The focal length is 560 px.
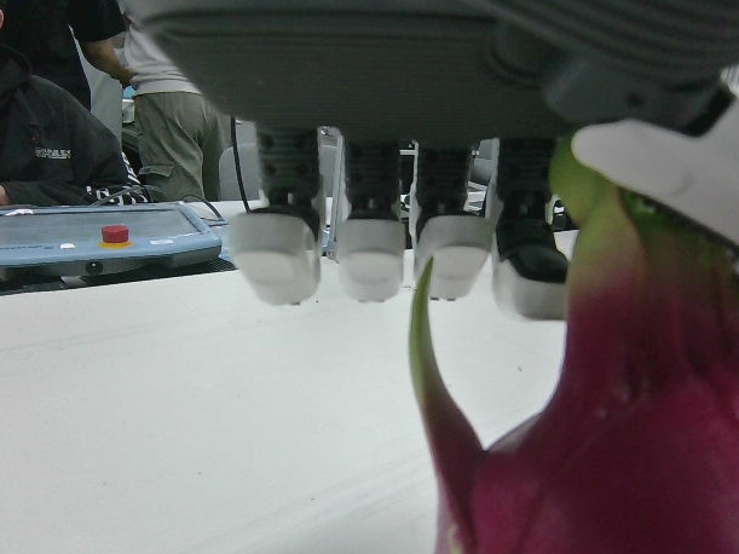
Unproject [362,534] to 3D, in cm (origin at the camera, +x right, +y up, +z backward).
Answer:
(-0.4, -13.5, -29.4)

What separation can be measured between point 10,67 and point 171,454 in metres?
1.136

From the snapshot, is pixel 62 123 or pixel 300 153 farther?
pixel 62 123

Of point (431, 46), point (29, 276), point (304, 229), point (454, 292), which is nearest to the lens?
point (431, 46)

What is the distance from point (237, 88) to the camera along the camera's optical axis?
87 mm

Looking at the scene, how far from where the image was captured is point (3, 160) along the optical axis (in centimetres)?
115.7

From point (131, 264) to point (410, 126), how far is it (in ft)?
1.987

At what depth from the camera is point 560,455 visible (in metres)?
0.090

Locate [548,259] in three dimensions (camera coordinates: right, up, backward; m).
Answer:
(0.042, 0.004, -0.132)

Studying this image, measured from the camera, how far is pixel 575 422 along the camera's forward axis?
0.301 ft

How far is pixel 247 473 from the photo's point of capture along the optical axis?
1.076 feet

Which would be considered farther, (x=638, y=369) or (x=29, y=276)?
(x=29, y=276)

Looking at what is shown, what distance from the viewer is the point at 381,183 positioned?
14.4 cm

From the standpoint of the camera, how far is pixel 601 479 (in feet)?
0.281

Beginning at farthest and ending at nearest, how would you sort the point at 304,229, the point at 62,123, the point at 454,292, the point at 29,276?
the point at 62,123
the point at 29,276
the point at 454,292
the point at 304,229

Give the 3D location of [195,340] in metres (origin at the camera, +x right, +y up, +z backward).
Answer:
(-0.149, -0.054, -0.478)

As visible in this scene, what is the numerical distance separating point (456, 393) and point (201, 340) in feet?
0.718

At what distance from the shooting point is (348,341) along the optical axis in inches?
19.88

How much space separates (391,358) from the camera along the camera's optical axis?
1.583 ft

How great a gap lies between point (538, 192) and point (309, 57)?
79mm

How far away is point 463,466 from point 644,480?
0.031 meters

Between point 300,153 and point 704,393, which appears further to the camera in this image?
point 300,153

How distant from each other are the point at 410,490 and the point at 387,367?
0.148 meters
